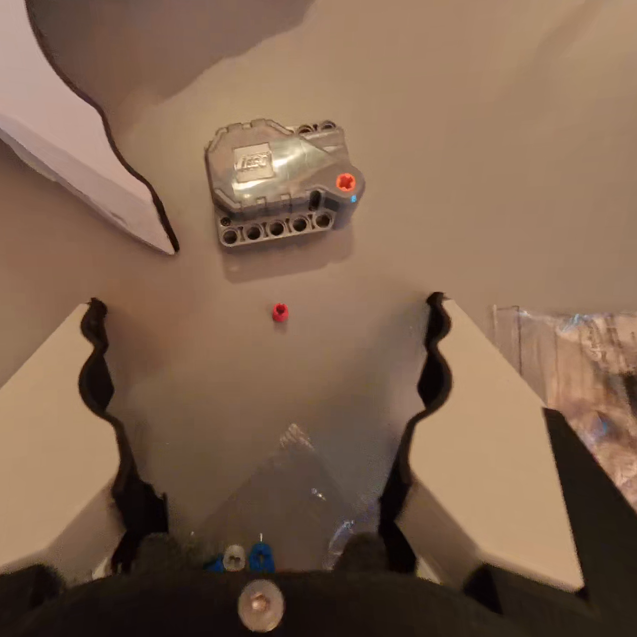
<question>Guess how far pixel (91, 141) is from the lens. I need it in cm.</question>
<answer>10.7cm</answer>
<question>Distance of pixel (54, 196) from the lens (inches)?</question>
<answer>5.6in</answer>
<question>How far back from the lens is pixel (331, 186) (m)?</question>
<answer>0.132m</answer>
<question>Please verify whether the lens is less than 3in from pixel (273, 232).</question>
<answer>no</answer>
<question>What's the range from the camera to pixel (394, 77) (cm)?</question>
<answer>16.9cm</answer>
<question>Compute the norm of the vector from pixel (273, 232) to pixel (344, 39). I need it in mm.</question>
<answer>92mm</answer>
